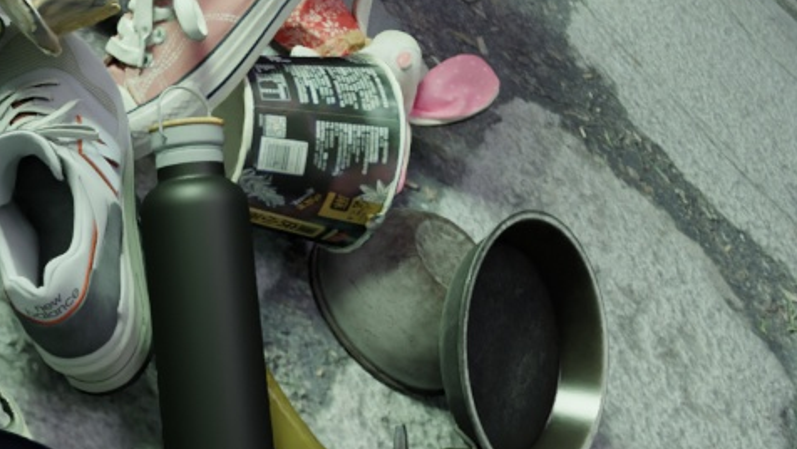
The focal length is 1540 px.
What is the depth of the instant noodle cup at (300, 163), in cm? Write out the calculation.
Edge pixels: (224, 151), (408, 151)
Actual size ~ 12.2 cm
Size in pixels = 408 - 224 = 184 px
Distance = focal length * actual size / size in pixels = 1540 * 12.2 / 184 = 102.1 cm
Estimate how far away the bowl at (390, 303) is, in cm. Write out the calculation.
Edge pixels: (405, 208), (406, 394)
Actual size ~ 13.0 cm
Size in pixels = sqrt((406 - 405)**2 + (394 - 208)**2) = 186 px
Distance = focal length * actual size / size in pixels = 1540 * 13.0 / 186 = 107.6 cm
